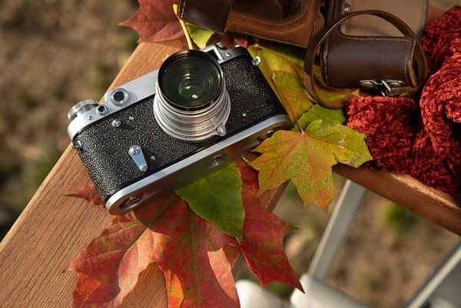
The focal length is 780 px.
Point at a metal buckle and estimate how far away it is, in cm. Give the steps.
Location: (383, 86)
Edge pixels: (360, 84), (404, 85)
Size in pixels = √((404 - 360)² + (85 - 84)²) = 44 px
Actual size ≈ 3.0 cm
Depth = focal length × actual size / size in pixels = 780 × 3.0 / 44 = 53.2 cm
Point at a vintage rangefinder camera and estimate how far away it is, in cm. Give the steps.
Location: (174, 124)
Edge pixels: (84, 165), (267, 82)
Size in pixels = √((267 - 84)² + (165 - 82)²) = 201 px
Actual size ≈ 13.3 cm
Depth = focal length × actual size / size in pixels = 780 × 13.3 / 201 = 51.6 cm
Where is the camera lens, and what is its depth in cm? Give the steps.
Location: (191, 96)
Edge pixels: (186, 50), (197, 141)
Size in pixels = √((197 - 186)² + (141 - 50)²) = 92 px
Actual size ≈ 6.0 cm
Depth = focal length × actual size / size in pixels = 780 × 6.0 / 92 = 50.9 cm
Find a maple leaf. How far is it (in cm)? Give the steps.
Location: (180, 252)
Edge pixels: (70, 266), (282, 239)
Size in pixels = √((282 - 70)² + (266 - 239)²) = 214 px
Actual size ≈ 14.1 cm
Depth = focal length × actual size / size in pixels = 780 × 14.1 / 214 = 51.4 cm
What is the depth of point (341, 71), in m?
0.538
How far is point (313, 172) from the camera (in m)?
0.529
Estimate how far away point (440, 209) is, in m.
0.527
